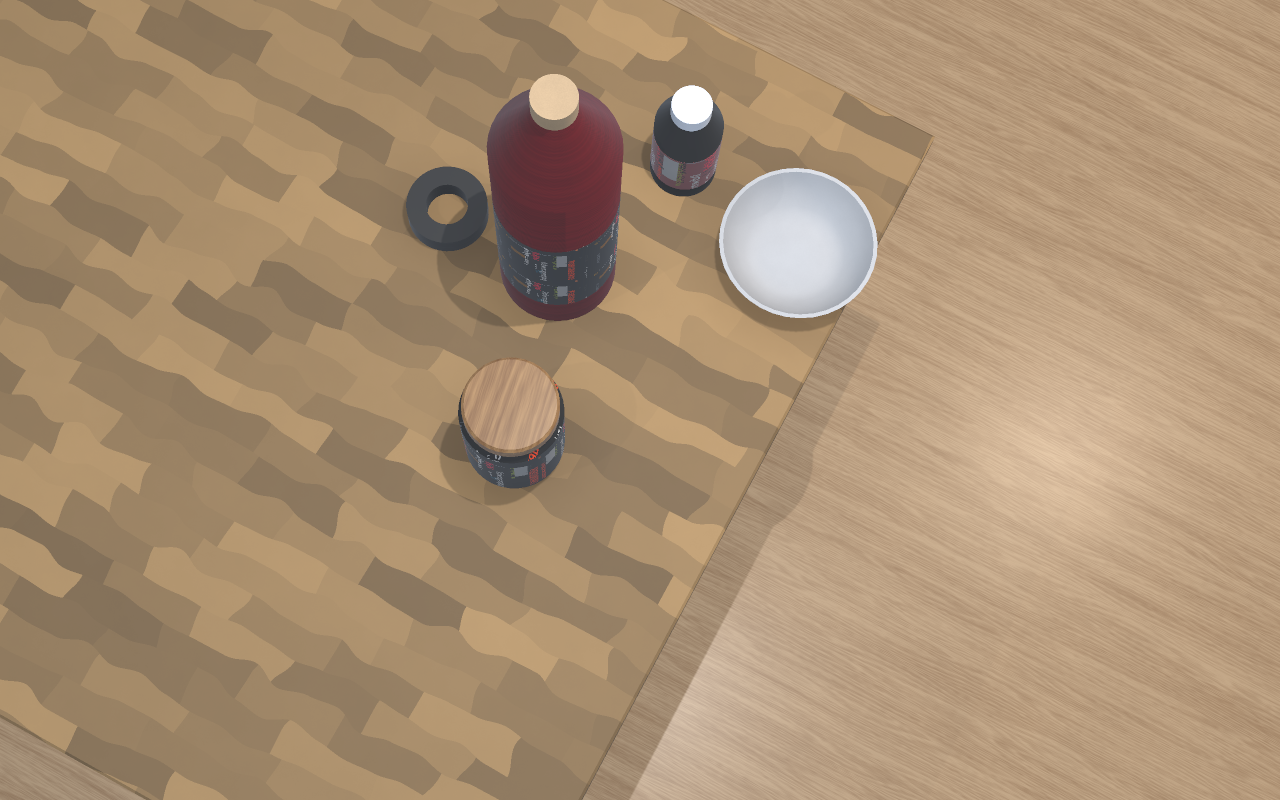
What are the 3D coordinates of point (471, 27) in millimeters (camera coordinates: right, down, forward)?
(-133, -294, 1461)

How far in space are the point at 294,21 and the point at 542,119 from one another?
426 millimetres

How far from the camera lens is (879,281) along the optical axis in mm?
2220

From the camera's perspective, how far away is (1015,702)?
82.51 inches

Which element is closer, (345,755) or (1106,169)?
(345,755)

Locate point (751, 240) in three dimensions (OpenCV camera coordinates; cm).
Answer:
(8.6, -12.2, 141.8)

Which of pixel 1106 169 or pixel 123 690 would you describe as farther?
pixel 1106 169

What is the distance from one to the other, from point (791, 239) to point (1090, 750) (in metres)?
0.93

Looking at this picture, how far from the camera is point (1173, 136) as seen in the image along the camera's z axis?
228.3cm

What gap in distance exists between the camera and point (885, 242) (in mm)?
2233

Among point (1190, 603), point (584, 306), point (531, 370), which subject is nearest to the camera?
point (531, 370)

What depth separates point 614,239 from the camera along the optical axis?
4.290ft

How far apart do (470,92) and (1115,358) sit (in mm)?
1050

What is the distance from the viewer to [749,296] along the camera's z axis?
54.25 inches

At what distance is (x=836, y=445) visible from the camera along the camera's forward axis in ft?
7.11

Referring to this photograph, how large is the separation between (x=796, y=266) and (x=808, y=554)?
773mm

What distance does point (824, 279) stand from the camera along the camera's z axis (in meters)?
1.41
